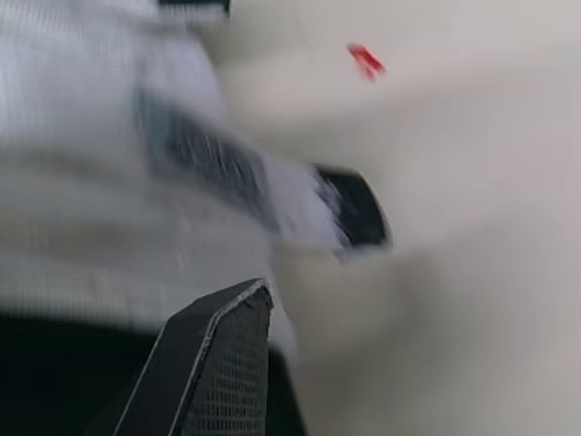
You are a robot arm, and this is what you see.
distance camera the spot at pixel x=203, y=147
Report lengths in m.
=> 0.128
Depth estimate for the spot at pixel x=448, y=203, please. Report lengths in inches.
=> 7.3
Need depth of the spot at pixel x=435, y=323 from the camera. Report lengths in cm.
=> 16.4
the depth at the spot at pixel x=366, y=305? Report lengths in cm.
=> 16.2
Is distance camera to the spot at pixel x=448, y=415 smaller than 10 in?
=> yep
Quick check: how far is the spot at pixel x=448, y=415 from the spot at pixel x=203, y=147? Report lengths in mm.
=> 87
